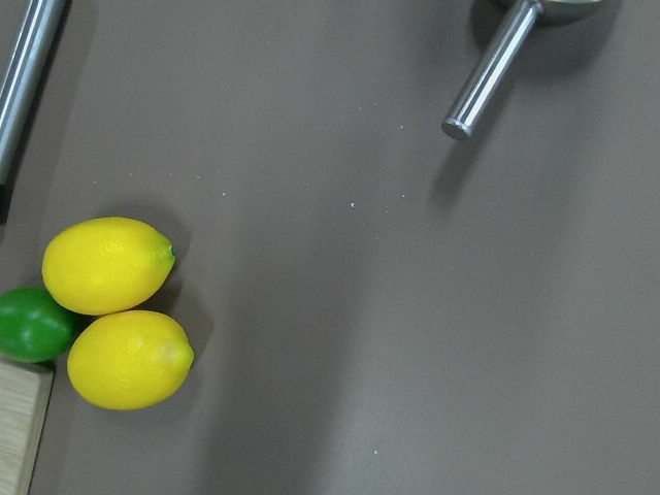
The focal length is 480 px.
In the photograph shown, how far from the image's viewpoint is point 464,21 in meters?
0.340

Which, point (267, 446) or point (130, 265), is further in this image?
point (267, 446)

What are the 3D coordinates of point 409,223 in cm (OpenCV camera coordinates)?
(5.6, -1.6, 34.0)

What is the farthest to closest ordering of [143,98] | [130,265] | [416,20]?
[143,98]
[416,20]
[130,265]

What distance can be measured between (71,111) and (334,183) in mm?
222

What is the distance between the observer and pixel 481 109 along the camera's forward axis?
0.928 feet

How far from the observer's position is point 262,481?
1.140 ft

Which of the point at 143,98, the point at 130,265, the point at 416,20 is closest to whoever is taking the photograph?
the point at 130,265

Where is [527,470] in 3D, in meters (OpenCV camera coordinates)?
(0.133, 0.152, 0.322)

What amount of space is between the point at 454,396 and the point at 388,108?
0.209 meters

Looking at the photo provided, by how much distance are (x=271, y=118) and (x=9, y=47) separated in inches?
9.21

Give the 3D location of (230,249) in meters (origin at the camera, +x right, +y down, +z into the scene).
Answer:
(-0.076, 0.002, 0.358)

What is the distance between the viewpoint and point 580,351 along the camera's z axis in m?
0.320

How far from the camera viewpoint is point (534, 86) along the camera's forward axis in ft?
1.087

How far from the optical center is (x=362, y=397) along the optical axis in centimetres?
34.0

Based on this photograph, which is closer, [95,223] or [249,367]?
[95,223]

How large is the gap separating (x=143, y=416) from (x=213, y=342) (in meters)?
0.079

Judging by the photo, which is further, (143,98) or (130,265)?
(143,98)

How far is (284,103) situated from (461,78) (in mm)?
130

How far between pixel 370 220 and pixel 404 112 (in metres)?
0.081

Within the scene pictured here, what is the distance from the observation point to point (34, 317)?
332mm

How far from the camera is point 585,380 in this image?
319 millimetres

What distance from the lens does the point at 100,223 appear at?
323mm
